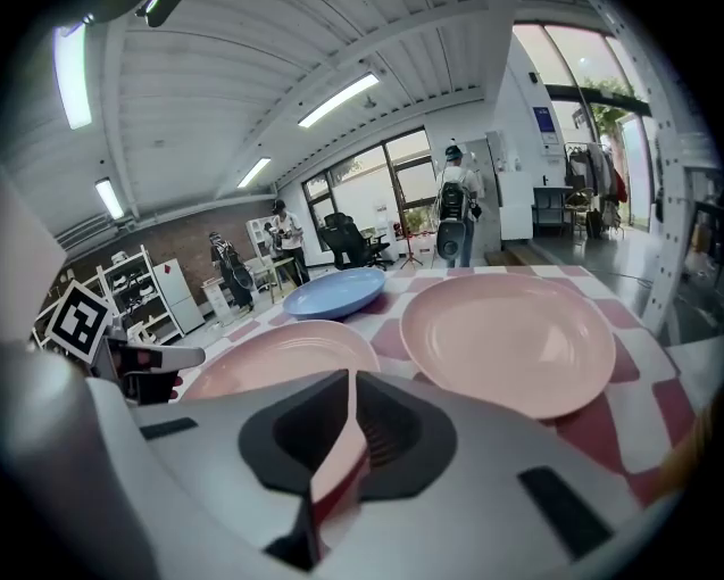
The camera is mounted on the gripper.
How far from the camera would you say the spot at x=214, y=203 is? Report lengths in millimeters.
3008 mm

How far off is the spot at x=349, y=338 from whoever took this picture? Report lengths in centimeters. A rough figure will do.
21 cm

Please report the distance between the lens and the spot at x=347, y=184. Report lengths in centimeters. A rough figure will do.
379 cm

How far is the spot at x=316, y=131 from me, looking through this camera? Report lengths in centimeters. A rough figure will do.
243 cm

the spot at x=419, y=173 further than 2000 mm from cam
yep

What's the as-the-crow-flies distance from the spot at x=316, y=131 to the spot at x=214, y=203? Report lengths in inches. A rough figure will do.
113 in

